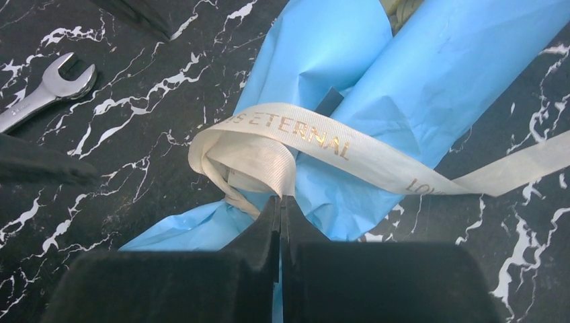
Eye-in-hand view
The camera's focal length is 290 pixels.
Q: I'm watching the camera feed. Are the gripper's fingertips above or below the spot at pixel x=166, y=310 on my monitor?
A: Above.
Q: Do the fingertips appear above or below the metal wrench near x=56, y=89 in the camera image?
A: Below.
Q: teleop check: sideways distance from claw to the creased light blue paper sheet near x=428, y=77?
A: Right by 8.9 centimetres.
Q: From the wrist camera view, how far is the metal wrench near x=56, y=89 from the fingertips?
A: ~25.1 centimetres.
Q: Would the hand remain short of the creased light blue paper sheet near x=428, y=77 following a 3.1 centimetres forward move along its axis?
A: Yes.
